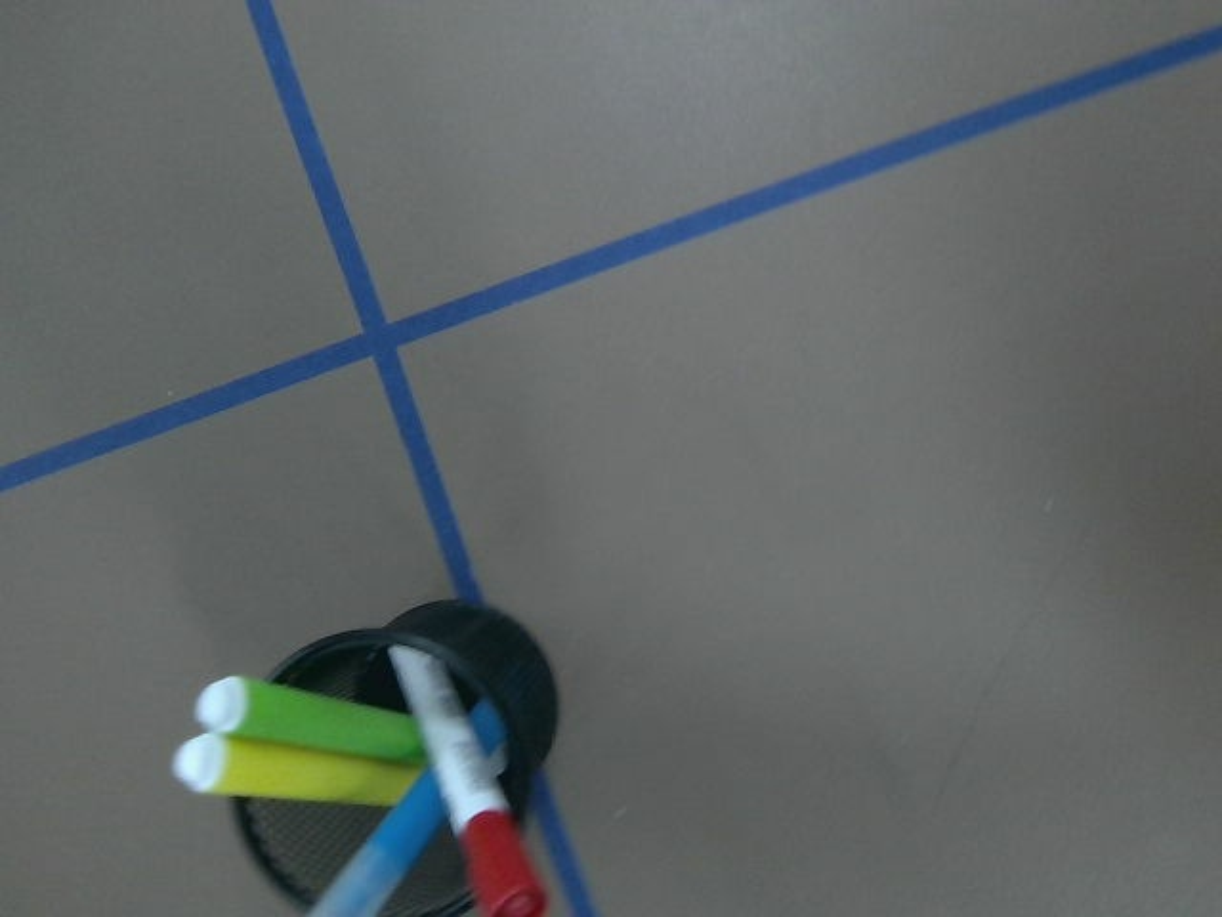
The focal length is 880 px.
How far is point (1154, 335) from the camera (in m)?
0.340
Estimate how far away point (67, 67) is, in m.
0.370
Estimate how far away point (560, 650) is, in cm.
35.0
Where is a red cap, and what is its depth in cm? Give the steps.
Location: (503, 877)
Edge pixels: (470, 881), (526, 856)
Span in the image = √((526 − 470)² + (881 − 856)²) = 61 px
Physical span ≈ 1.5 cm
Depth = focal length × physical span ÷ span in the image = 880 × 1.5 ÷ 61 = 21.6 cm
